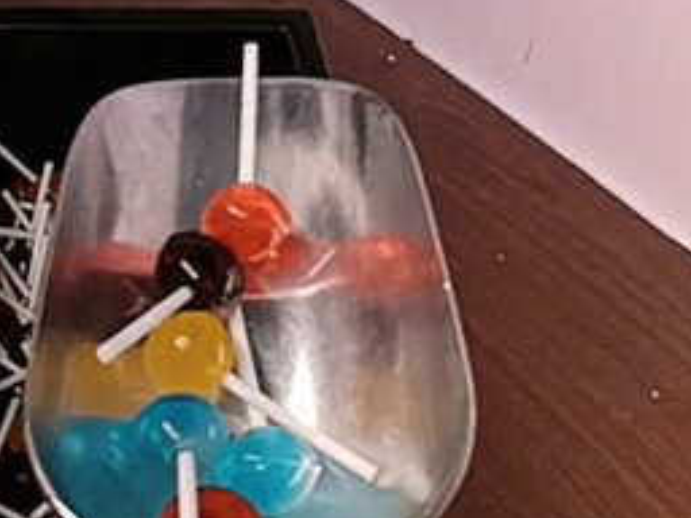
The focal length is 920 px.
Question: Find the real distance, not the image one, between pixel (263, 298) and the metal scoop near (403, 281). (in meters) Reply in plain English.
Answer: Just about 0.022 m.

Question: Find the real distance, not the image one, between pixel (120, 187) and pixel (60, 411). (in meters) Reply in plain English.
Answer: Just about 0.043 m.

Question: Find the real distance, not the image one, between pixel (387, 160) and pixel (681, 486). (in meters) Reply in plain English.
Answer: Just about 0.307 m.

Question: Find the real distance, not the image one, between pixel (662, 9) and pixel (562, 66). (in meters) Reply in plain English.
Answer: Just about 0.087 m.

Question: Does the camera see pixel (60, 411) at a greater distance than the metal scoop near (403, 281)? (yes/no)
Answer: no

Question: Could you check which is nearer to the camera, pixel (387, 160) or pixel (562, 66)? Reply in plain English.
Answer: Pixel (387, 160), it seems.

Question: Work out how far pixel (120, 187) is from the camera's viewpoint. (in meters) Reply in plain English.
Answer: Around 0.142 m.

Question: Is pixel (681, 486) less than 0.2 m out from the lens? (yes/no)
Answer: no

